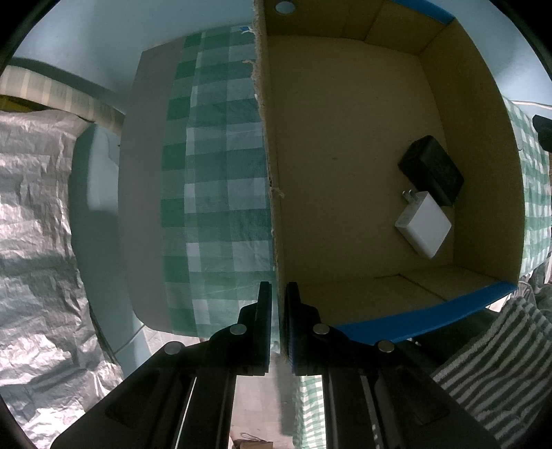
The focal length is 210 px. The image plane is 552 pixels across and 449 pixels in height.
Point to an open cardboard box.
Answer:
(476, 155)

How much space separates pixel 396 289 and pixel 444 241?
10.4 centimetres

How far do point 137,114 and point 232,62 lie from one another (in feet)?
0.429

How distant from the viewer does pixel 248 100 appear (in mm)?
189

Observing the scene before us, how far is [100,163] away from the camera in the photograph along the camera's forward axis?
0.357 meters

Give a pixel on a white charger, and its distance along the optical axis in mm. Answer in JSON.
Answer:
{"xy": [423, 225], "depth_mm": 171}

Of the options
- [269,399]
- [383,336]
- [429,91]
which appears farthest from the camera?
[269,399]

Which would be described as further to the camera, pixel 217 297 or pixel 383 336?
pixel 217 297

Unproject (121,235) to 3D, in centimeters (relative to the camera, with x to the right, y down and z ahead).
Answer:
(-18.2, 0.4, 20.6)

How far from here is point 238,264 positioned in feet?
0.672

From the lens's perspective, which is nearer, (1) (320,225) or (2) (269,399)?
(1) (320,225)

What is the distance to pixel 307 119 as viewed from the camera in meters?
0.189

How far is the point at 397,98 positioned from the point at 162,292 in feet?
1.167

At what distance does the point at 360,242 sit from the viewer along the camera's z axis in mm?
198

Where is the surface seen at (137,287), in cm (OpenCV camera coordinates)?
(-16.6, 6.7, 21.2)

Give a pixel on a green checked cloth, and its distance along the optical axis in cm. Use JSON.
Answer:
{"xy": [221, 173], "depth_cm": 19.7}

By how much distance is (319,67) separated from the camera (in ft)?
0.599

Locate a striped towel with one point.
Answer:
[493,363]

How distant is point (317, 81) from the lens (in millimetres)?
185

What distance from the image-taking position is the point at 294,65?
0.183 metres

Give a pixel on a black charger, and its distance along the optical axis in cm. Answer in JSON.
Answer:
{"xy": [431, 171], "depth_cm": 15.4}

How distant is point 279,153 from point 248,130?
1.60 inches
